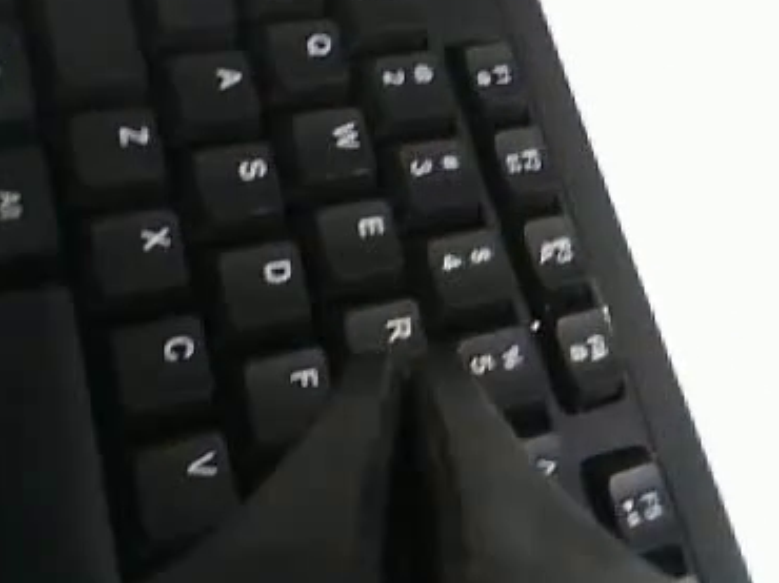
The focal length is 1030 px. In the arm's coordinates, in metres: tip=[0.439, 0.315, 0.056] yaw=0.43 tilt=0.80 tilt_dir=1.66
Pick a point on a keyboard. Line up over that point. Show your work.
Keyboard: pixel (144, 152)
Spot straight below the gripper: (259, 530)
Error right in the image ≈ -0.028 m
Error up in the image ≈ 0.060 m
Image right, in the arm's axes = (cos(yaw), sin(yaw)) = (cos(0.43), sin(0.43)) = (0.909, 0.417)
Image up, in the arm's axes = (-sin(yaw), cos(yaw)) = (-0.417, 0.909)
Move = error right × image right + error up × image up = -0.028 × (0.909, 0.417) + 0.060 × (-0.417, 0.909) = (-0.050, 0.043) m
Target = tip + move = (0.439, 0.315) + (-0.050, 0.043) = (0.389, 0.358) m
Distance to move = √((-0.050)² + 0.043²) = 0.066 m
Lined up to begin with (within 0.02 m)? 0.066 ≥ 0.02, so no
